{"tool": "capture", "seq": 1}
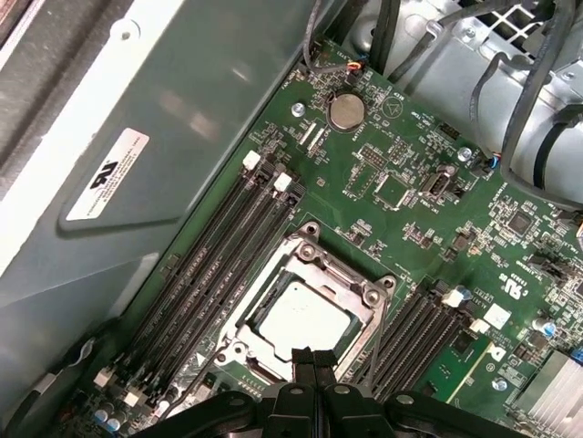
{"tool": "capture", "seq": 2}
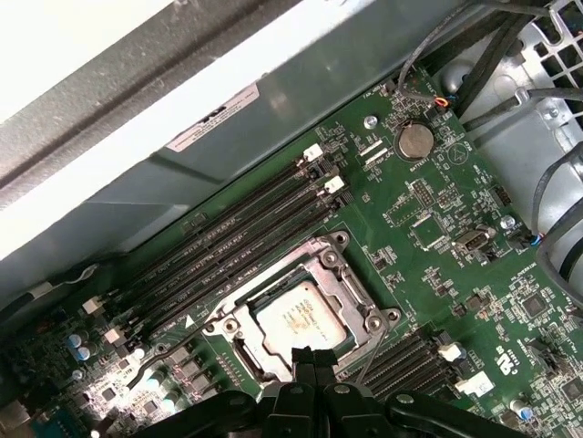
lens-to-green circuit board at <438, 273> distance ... 21.3cm
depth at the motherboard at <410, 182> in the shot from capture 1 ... 21.2cm
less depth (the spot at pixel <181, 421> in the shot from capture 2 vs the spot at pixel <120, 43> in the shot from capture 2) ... the spot at pixel <120, 43> in the shot from capture 2
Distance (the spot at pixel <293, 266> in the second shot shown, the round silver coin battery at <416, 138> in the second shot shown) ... 10.1cm
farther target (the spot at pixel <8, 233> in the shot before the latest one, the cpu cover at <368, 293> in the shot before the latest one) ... the cpu cover at <368, 293> in the shot before the latest one
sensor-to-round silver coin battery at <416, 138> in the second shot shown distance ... 20.3cm
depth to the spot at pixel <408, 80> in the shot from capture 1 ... 22.3cm
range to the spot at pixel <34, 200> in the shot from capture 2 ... 6.2cm
